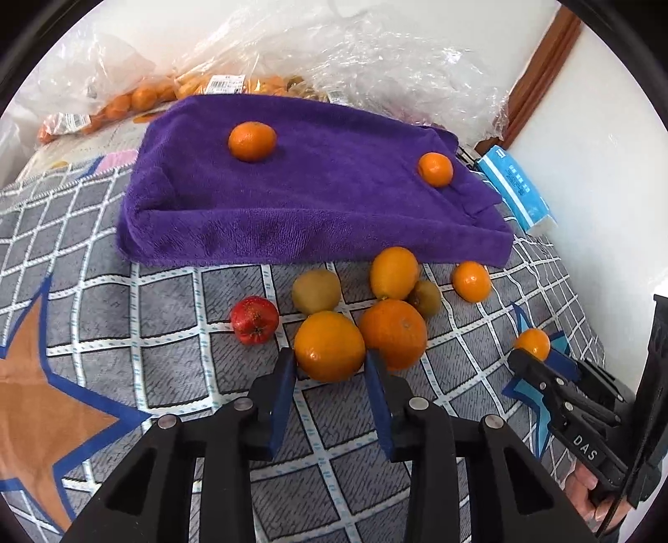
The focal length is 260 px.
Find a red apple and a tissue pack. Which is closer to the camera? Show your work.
Red apple: at (255, 320), depth ≈ 11.7 cm
Tissue pack: at (518, 188), depth ≈ 30.1 cm
Depths: 11.7 < 30.1
Answer: red apple
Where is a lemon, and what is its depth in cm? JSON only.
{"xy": [393, 272], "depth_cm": 15.1}
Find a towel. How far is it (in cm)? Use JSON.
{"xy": [317, 196], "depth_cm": 19.5}
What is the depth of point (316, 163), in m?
0.220
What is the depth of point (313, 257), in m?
0.154
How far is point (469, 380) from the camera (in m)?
0.151
